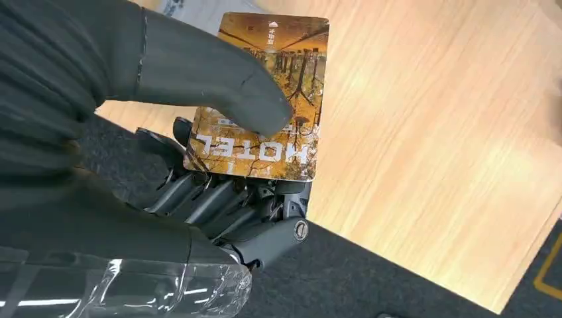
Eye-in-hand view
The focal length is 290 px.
Query: I'd like the distance from the camera to point x=399, y=201.
a: 0.714m
b: 0.329m
c: 0.485m
Result: b
Query: So how far away from us is point x=319, y=273 in this picture?
a: 0.197m
b: 0.648m
c: 1.177m
d: 0.357m
Result: c
Query: Tell me how far into the scene point x=401, y=189 sits, measured from the camera.
a: 0.216m
b: 0.750m
c: 0.327m
d: 0.496m
Result: c
Query: Point x=540, y=164 — depth?
a: 0.213m
b: 0.368m
c: 0.123m
Result: b
Query: depth of point x=480, y=70
a: 2.664m
b: 0.324m
c: 0.654m
d: 1.320m
Result: b
Query: What's the 3D distance point x=397, y=85 to point x=319, y=273?
a: 0.244m
b: 0.119m
c: 1.026m
d: 0.501m
Result: c
Query: How far off is point x=348, y=136 from whoever took this picture?
a: 0.303m
b: 0.069m
c: 0.145m
Result: a
